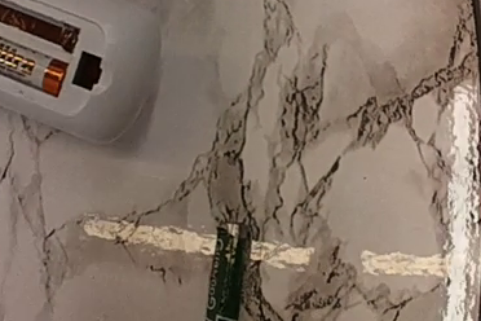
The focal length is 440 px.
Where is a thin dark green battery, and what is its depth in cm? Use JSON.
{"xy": [228, 286], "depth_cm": 13.4}
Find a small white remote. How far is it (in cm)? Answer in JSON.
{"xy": [18, 56], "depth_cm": 11.2}
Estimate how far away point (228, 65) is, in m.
0.166
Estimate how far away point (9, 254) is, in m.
0.156
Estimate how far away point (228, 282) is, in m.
0.135
